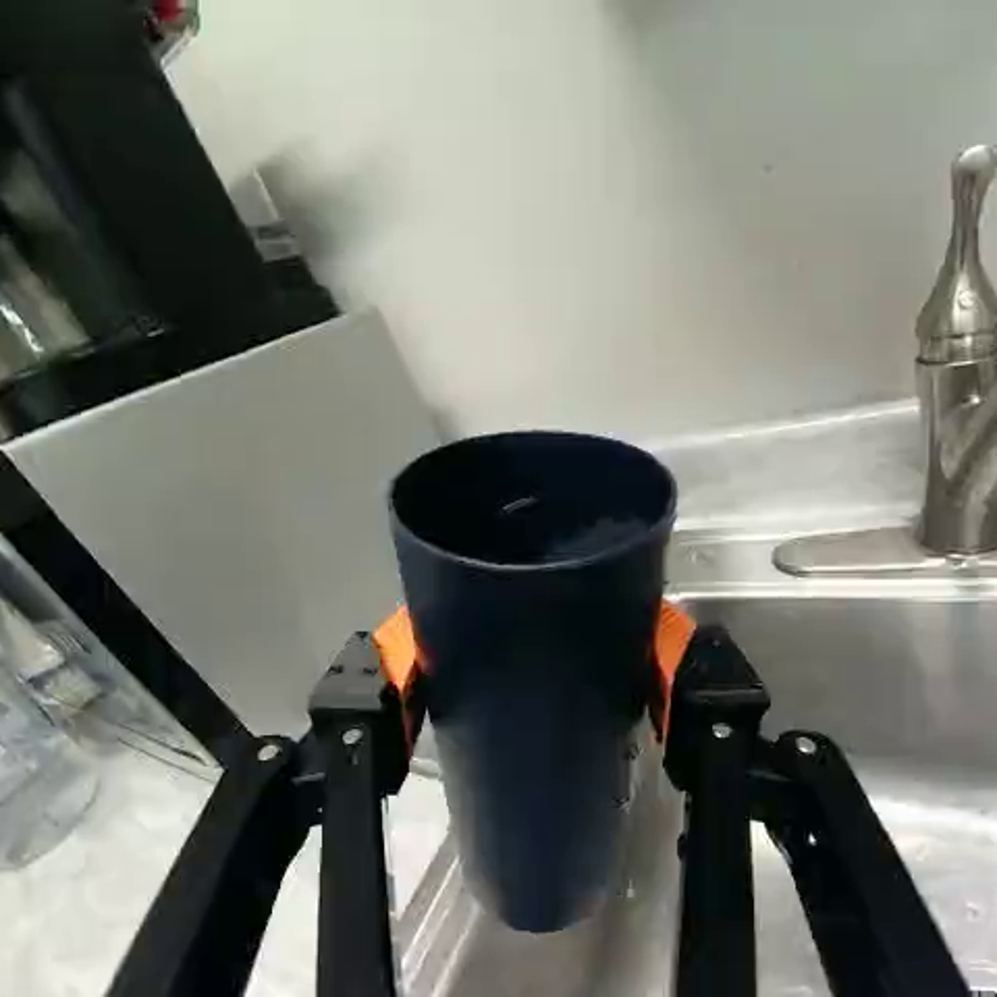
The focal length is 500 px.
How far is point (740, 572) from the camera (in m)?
0.452
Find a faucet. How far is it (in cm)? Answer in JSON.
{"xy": [985, 403], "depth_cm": 27.9}
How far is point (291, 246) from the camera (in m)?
0.496
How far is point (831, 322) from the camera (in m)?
0.422
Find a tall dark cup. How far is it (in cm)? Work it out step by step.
Location: (528, 534)
Edge pixels: (532, 433), (532, 929)
Apparent size = 929 − 433 = 496 px
Actual size ≈ 15.7 cm
Distance from the camera = focal length × actual size ÷ apparent size = 500 × 15.7 ÷ 496 = 15.8 cm
